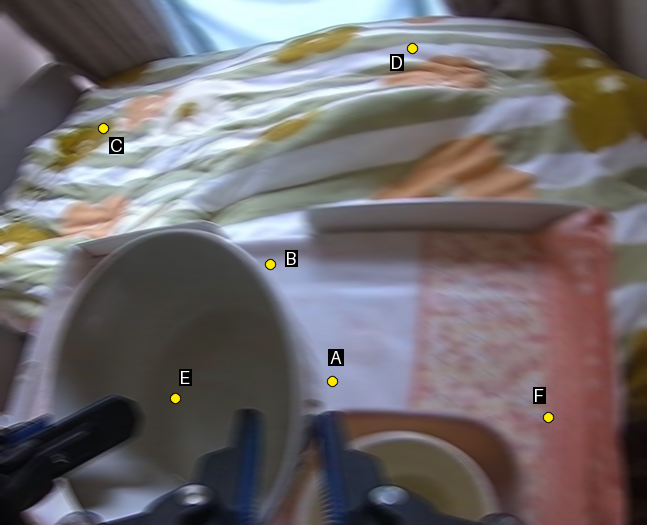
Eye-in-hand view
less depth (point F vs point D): point F
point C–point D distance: 1.048 metres
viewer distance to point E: 0.146 metres
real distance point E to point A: 0.161 metres
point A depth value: 0.287 metres
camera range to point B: 0.373 metres
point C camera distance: 1.143 metres
